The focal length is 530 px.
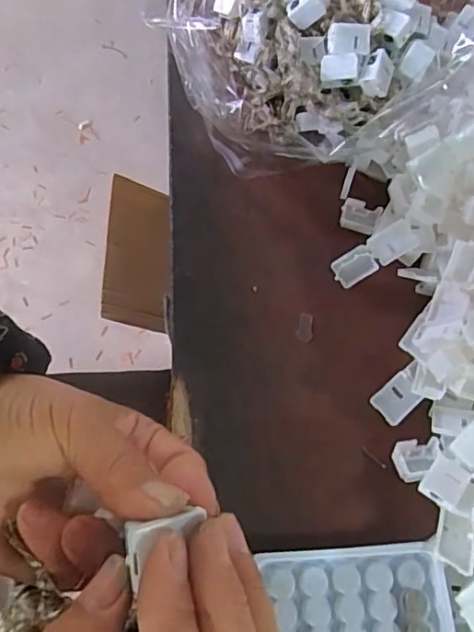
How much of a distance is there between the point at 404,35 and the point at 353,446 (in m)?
0.275

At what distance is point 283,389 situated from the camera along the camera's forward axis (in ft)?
1.057

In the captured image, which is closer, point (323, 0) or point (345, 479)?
point (345, 479)

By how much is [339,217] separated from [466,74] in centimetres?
13.9

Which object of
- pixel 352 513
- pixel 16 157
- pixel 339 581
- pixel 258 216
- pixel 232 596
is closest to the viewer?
pixel 232 596

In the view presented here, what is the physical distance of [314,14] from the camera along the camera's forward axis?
367 mm

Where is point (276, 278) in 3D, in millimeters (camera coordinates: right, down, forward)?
(26, -26, 345)

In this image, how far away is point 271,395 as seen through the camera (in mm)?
321

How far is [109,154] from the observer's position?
1.237 meters

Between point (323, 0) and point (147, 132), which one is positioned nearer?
point (323, 0)

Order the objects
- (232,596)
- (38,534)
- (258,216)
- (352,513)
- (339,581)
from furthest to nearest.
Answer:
(258,216) > (352,513) > (339,581) > (38,534) > (232,596)

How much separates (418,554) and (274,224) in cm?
20.7

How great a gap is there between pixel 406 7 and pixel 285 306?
0.223 metres

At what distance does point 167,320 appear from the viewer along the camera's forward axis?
0.334 meters

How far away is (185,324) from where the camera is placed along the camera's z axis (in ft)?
1.083

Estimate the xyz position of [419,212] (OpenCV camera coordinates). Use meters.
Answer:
(0.113, -0.065, 0.323)

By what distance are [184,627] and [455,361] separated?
0.631 ft

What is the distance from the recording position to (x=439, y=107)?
0.334 m

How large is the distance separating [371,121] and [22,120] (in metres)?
1.133

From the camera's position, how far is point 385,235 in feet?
1.085

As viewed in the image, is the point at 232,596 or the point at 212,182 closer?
the point at 232,596

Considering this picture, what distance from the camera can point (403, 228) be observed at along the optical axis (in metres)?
0.326

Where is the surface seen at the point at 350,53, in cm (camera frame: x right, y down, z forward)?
(7.7, -17.7, 33.9)
